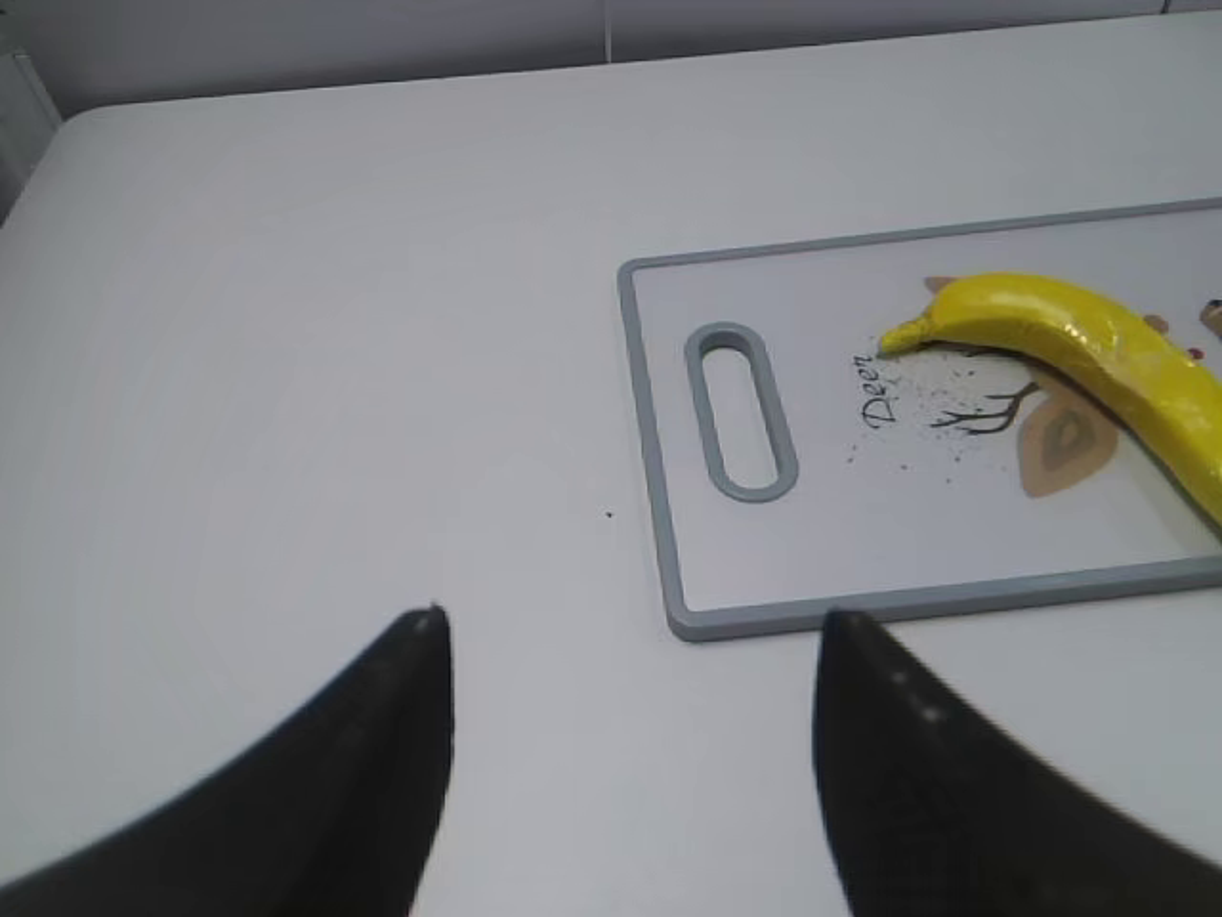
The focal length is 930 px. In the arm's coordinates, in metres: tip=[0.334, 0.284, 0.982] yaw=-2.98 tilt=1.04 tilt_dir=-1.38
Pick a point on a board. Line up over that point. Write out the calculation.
Board: at (667, 476)
Spot straight below the gripper: below the picture
Offset right in the picture ≈ 0.010 m
Offset up in the picture ≈ 0.200 m
Picture right, in the arm's axes = (cos(yaw), sin(yaw)) = (cos(-2.98), sin(-2.98)) = (-0.987, -0.161)
Picture up, in the arm's axes = (-sin(yaw), cos(yaw)) = (0.161, -0.987)
Move = offset right × picture right + offset up × picture up = 0.010 × (-0.987, -0.161) + 0.200 × (0.161, -0.987) = (0.022, -0.199) m
Goal = tip + move = (0.334, 0.284) + (0.022, -0.199) = (0.356, 0.085) m
Distance to move = √(0.022² + (-0.199)²) = 0.200 m
Lined up to begin with (within 0.02 m)? 0.200 ≥ 0.02, so no
